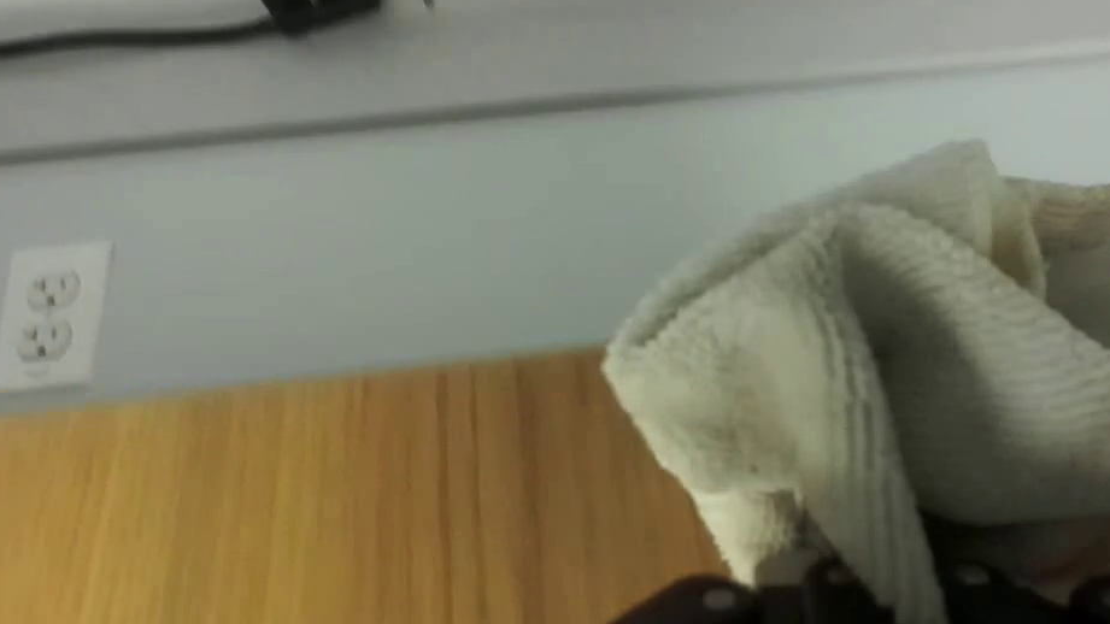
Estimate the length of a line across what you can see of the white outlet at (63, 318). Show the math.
Real size ≈ 7.1 cm
Endpoints: (2, 309), (99, 324)
Size in the image = √((99 − 2)² + (324 − 309)²) = 98 px
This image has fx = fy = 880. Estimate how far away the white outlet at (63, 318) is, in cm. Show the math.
Depth = focal length × real size ÷ size in the image = 880 × 7.1 ÷ 98 = 63.8 cm
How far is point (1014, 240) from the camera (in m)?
0.155
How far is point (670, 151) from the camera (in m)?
0.684
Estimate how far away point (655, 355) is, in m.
0.140
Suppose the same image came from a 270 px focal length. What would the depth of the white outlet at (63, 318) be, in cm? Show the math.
Depth = focal length × real size ÷ size in the image = 270 × 7.1 ÷ 98 = 19.6 cm
